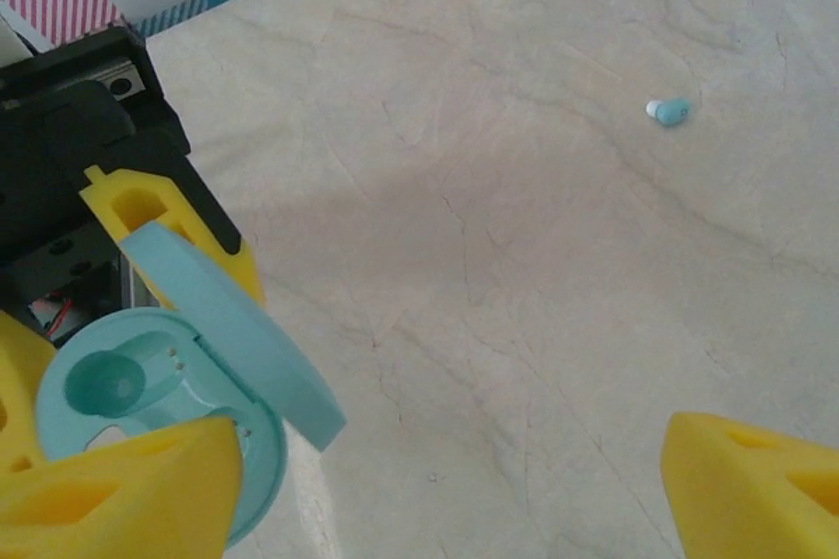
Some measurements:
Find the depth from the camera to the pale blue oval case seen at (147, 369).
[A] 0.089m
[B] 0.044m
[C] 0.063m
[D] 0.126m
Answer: D
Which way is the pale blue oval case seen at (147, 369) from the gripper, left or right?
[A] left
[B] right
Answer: A
